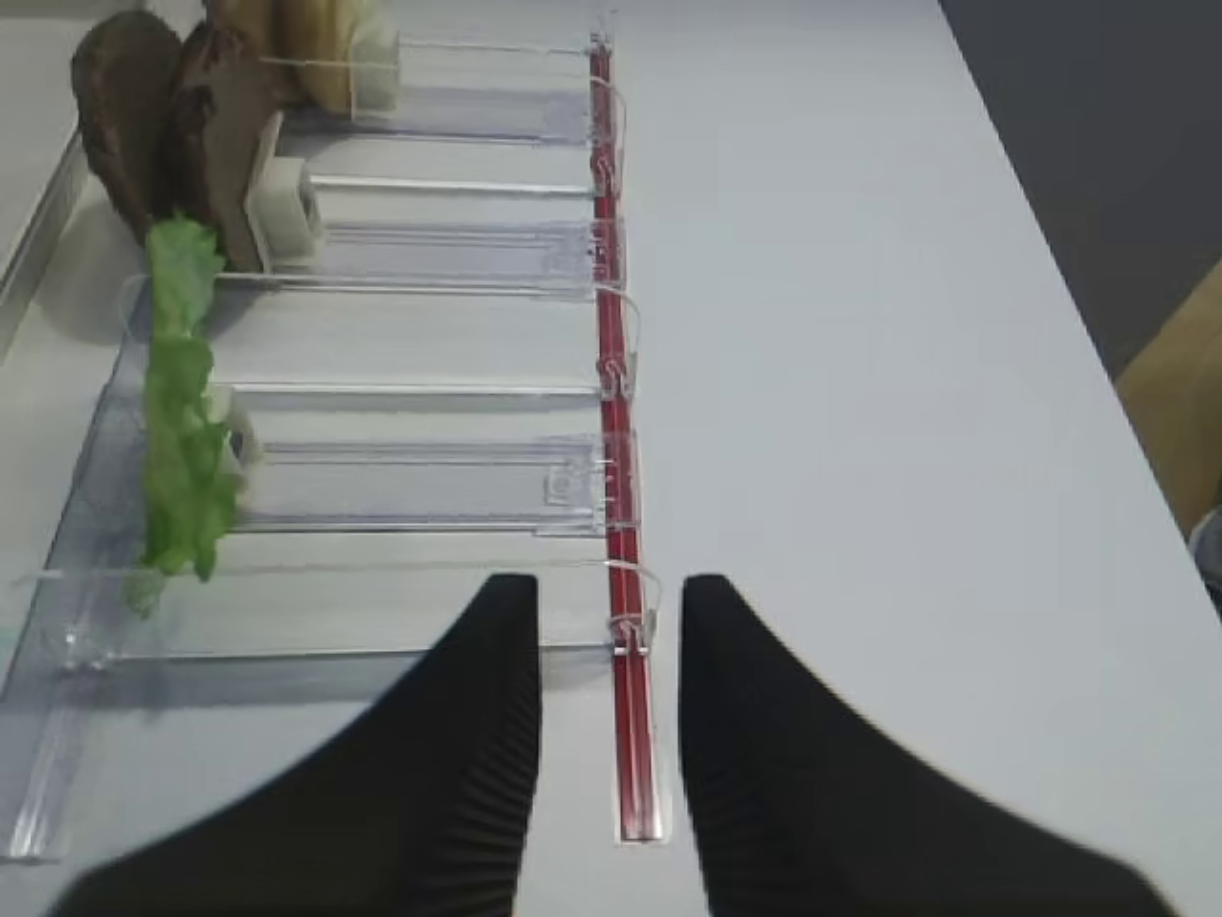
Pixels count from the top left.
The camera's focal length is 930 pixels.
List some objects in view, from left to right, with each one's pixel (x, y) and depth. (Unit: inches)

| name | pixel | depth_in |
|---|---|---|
| green lettuce leaf | [189, 495] | 9.8 |
| tan bread slice | [321, 31] | 15.7 |

